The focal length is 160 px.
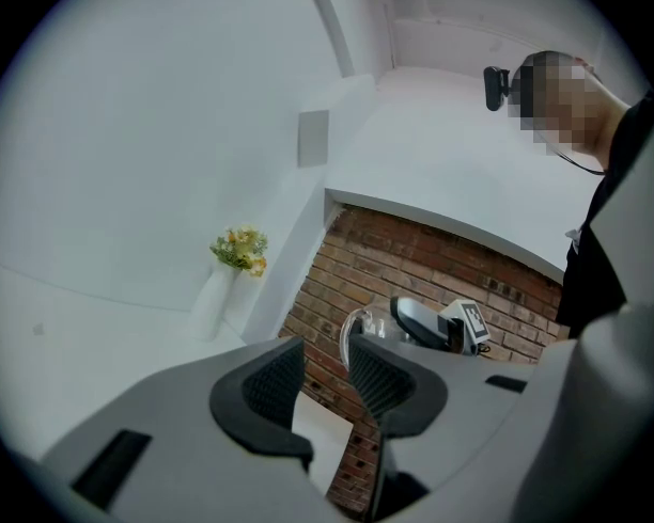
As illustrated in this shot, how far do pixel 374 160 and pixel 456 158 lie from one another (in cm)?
34.2

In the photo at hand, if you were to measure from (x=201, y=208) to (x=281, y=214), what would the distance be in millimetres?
274

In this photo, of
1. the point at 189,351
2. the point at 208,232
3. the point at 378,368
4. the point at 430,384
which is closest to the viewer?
the point at 430,384

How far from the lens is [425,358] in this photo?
60 millimetres

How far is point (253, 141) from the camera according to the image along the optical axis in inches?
17.02

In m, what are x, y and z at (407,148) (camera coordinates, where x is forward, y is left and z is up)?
(0.557, -0.339, 0.475)

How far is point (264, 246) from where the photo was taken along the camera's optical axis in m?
0.453

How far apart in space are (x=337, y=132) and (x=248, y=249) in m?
0.565

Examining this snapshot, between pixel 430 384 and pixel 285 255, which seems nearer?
pixel 430 384

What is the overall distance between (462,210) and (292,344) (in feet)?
2.024

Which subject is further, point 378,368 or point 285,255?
point 285,255

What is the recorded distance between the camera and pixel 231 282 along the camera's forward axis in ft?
1.297

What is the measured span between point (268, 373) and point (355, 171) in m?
0.696

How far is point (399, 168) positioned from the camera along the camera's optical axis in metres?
0.543

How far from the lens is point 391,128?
619 mm

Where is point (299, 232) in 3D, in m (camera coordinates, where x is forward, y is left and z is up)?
(0.591, 0.102, 0.110)

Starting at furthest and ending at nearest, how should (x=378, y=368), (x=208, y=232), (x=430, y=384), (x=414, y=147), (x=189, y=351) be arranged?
(x=414, y=147)
(x=208, y=232)
(x=189, y=351)
(x=378, y=368)
(x=430, y=384)

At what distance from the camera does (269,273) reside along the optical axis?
528 mm

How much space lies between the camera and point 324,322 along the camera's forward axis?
23.98 inches

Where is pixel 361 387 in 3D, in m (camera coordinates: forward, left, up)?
(0.082, -0.021, -0.077)

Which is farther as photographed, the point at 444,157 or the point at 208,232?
the point at 444,157

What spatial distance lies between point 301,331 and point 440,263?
609 millimetres

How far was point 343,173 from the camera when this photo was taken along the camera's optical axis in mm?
615
